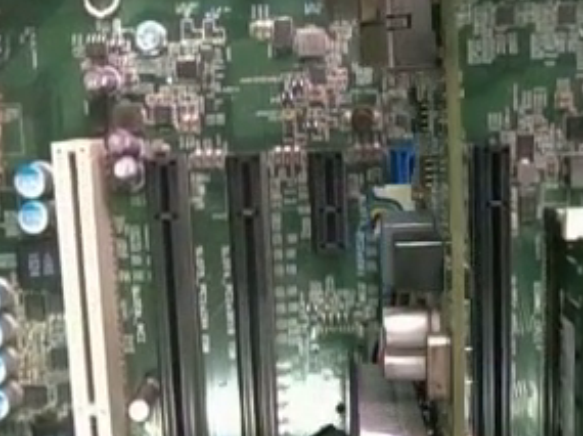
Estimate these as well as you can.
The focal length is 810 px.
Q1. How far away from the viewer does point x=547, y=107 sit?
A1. 20.1cm.

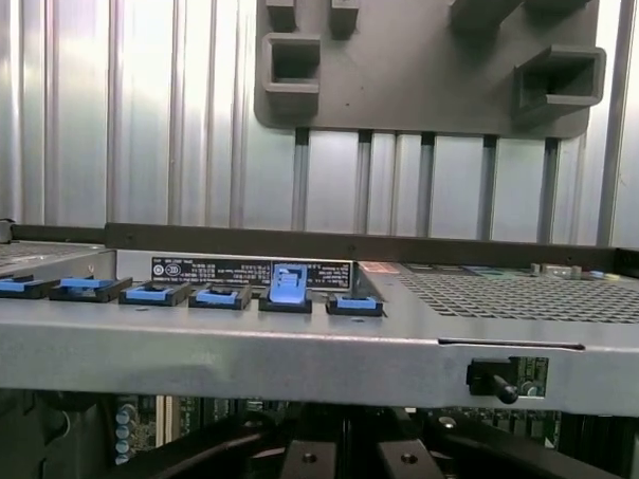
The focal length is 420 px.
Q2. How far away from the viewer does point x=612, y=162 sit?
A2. 26.7cm.

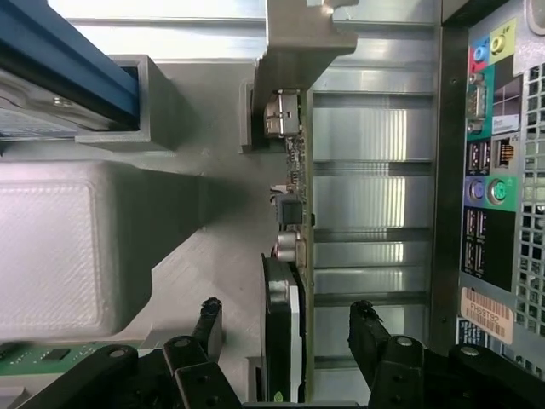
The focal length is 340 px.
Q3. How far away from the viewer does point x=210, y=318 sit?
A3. 12.9cm.

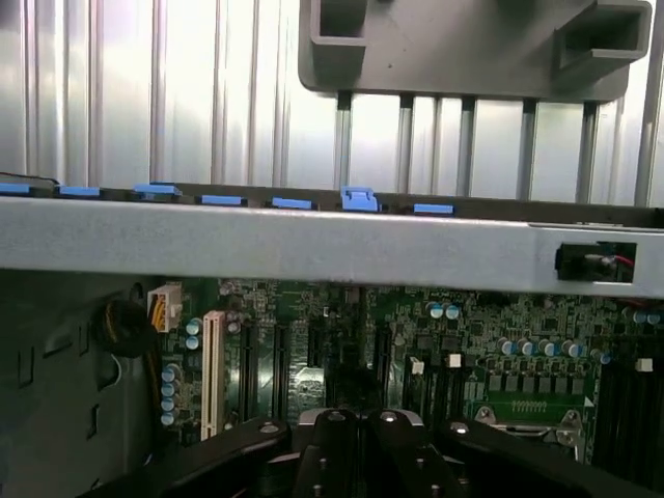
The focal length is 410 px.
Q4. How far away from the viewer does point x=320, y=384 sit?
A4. 25.2cm.

